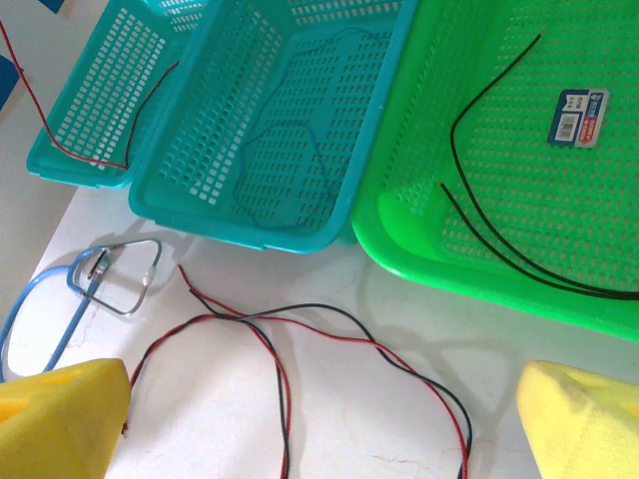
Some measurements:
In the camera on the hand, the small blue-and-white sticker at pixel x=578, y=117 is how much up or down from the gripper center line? Shift 0.018m up to line up.
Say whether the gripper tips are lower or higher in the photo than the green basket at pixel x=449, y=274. In the photo, the gripper tips appear lower than the green basket at pixel x=449, y=274.
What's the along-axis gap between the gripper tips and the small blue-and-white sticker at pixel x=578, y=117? It's 0.269m.
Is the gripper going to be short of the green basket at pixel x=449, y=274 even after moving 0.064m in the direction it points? yes
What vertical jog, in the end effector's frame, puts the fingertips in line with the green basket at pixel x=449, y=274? It's 0.056m down in the gripper's frame.
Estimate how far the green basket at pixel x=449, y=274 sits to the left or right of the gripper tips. Best guess: 0.079m right.
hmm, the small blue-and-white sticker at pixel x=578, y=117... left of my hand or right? Right for the small blue-and-white sticker at pixel x=578, y=117.
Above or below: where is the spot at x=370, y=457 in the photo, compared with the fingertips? The spot at x=370, y=457 appears below the fingertips in the photo.
